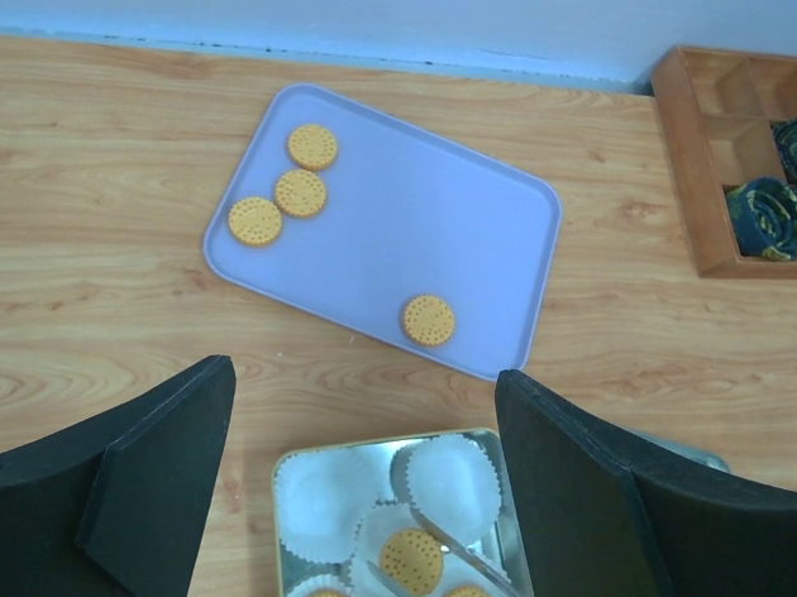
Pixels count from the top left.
Q: With the picture turned half a revolution, where would the gripper lie relative to the cookie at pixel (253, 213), left or right?
A: Left.
Q: Should a stitched panorama frame go on the left or right edge to reveal more space on the cookie's side of the gripper?
A: Left.
